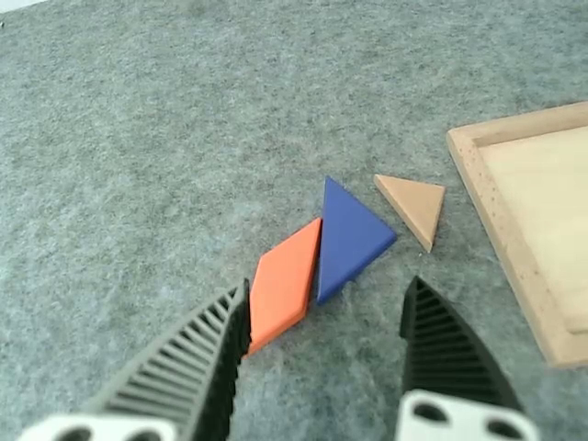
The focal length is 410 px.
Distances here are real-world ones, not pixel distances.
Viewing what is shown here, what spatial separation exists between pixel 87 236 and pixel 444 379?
7.81 inches

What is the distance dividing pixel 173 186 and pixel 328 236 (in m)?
0.097

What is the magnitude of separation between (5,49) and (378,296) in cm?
34.5

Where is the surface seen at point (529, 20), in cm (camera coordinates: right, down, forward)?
(14.3, -12.1, 25.1)

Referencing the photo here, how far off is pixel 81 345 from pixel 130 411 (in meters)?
0.134

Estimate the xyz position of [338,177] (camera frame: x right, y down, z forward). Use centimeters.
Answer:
(2.4, -2.2, 21.7)

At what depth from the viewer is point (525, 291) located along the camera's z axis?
17.0 centimetres

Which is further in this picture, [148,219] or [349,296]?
[148,219]

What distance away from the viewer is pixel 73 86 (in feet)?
0.950

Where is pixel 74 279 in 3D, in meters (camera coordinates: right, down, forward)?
(-0.110, 0.030, 0.210)

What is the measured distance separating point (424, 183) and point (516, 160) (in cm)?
4.5

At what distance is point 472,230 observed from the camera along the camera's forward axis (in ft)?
0.628

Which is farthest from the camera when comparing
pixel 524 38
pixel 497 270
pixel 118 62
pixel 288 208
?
pixel 118 62

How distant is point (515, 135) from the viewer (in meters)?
0.207

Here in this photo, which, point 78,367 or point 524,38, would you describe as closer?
point 78,367

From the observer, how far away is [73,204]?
0.779 ft

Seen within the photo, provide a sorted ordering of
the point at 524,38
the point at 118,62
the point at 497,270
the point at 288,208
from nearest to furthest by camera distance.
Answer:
the point at 497,270 → the point at 288,208 → the point at 524,38 → the point at 118,62

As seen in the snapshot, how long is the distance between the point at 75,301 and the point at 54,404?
47 mm

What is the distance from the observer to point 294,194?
0.216m

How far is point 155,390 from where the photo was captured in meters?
0.084

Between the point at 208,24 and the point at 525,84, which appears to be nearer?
the point at 525,84

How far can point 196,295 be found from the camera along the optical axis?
0.644 ft

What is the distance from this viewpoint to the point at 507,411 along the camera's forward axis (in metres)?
0.076
